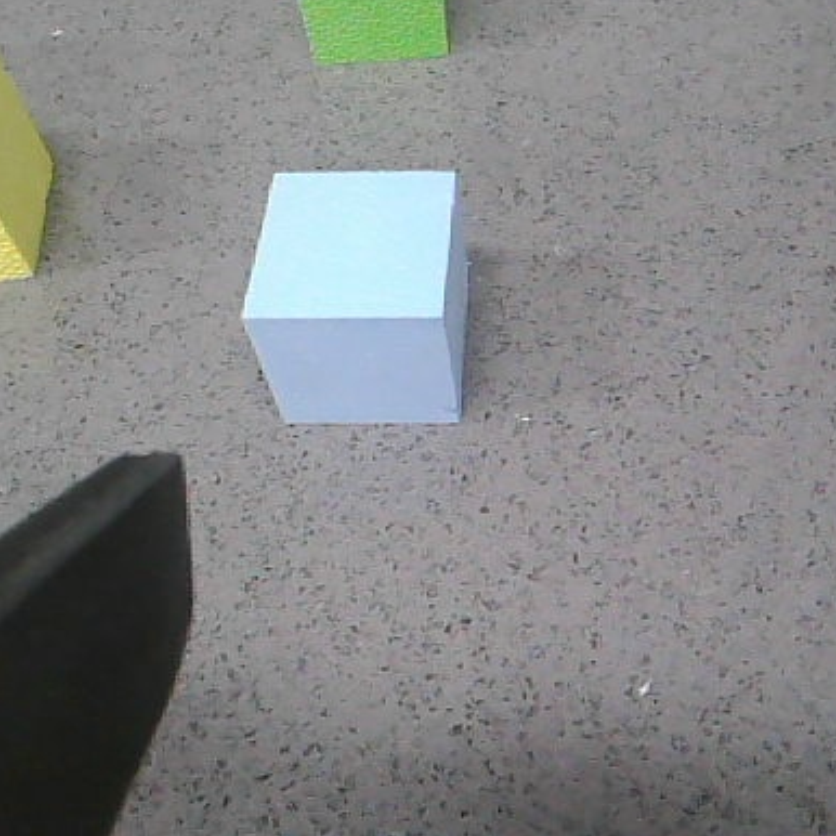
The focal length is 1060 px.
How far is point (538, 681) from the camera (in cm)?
30.1
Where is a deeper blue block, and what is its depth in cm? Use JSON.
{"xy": [358, 293], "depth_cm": 31.6}
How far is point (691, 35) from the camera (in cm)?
48.3
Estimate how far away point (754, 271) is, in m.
0.393
